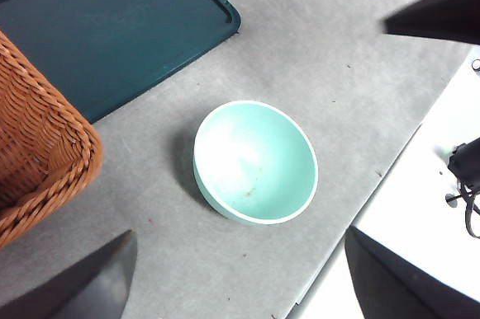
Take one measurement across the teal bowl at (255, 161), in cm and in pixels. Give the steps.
Physical size ≈ 12.0 cm
Edges: (193, 162), (316, 162)
Size in the image = 316 − 193 = 123 px
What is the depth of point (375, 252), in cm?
10.1
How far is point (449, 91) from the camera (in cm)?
59.2
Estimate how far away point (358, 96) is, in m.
0.51
